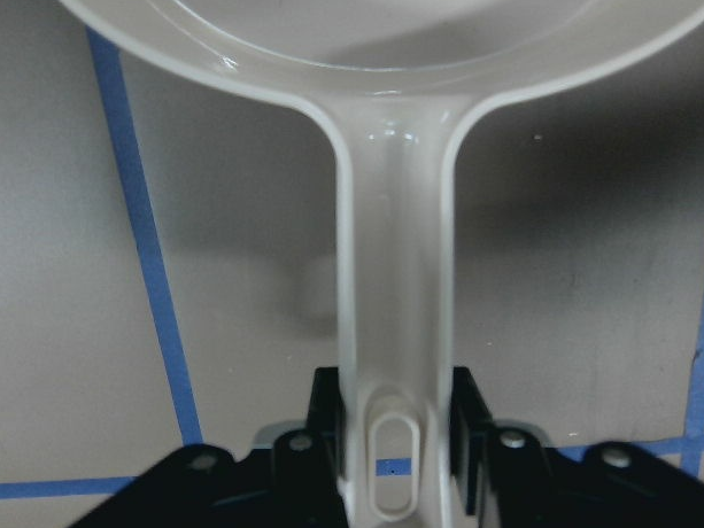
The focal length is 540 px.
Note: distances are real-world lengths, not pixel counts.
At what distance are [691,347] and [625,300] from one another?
4.1cm

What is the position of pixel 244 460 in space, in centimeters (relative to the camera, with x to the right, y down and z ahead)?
(-2.3, 4.1, 11.3)

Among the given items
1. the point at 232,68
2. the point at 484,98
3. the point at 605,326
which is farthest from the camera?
the point at 605,326

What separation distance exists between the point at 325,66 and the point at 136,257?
11.0cm

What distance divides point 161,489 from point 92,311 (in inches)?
6.32

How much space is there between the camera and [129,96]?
20.2 centimetres

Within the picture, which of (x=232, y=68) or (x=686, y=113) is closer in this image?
(x=232, y=68)

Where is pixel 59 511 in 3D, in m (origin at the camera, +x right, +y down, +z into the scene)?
(-0.148, 0.125, 0.271)

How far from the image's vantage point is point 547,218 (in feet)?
0.713

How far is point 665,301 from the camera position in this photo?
0.230 metres

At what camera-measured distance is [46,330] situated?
236 mm

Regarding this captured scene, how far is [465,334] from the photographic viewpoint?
236 mm

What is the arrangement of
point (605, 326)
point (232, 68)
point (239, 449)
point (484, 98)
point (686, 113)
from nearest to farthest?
point (484, 98) < point (232, 68) < point (686, 113) < point (605, 326) < point (239, 449)

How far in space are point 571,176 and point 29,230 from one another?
220 millimetres

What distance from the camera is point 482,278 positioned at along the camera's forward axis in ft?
0.742

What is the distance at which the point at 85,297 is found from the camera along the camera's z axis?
0.757 feet

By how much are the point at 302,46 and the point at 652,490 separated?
0.168 meters

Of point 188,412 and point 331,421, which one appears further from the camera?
point 188,412

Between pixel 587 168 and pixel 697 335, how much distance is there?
95mm

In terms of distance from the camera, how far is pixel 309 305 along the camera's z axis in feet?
0.759

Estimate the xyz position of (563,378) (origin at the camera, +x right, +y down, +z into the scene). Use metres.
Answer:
(0.096, 0.052, 0.243)

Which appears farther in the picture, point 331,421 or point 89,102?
point 89,102

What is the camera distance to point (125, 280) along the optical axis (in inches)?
8.97
